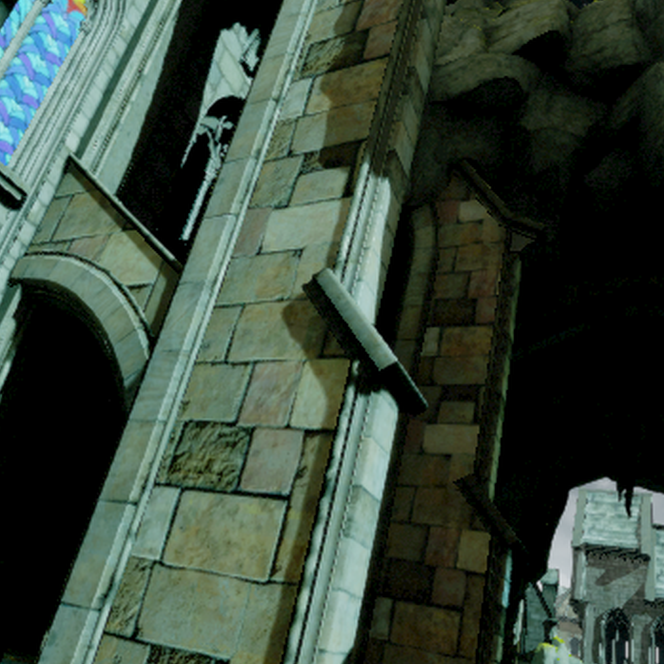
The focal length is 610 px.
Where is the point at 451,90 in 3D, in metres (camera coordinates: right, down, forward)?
(2.74, -5.41, 14.70)

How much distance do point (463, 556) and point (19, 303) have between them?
7750 millimetres

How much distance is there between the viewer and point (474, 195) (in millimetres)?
13782

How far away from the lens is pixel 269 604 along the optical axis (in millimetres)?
4464

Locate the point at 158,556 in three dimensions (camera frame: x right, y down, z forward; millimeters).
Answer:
(-1519, 1979, 5132)

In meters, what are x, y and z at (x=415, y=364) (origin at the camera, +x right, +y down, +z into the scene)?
(1.65, 0.69, 12.01)

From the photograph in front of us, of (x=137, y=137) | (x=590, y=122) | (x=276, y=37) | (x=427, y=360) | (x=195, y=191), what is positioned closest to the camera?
(x=276, y=37)

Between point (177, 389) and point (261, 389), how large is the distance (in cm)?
95

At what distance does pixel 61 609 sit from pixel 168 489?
4.58ft

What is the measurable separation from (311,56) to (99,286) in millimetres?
3973

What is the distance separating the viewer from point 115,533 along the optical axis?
5375mm

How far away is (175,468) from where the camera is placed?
558cm

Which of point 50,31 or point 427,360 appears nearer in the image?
point 427,360

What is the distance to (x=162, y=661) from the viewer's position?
15.0 ft

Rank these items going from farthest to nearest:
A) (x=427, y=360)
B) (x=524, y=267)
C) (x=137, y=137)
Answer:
(x=524, y=267)
(x=427, y=360)
(x=137, y=137)

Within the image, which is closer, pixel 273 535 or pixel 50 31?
pixel 273 535

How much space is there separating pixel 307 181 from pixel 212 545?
13.3 ft

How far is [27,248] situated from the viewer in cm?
906

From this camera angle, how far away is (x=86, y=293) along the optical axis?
7.72 metres

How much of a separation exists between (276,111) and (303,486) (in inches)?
194

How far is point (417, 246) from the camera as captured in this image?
13.6 m

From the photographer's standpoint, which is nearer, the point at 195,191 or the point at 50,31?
the point at 50,31

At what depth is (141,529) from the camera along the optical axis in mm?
5369
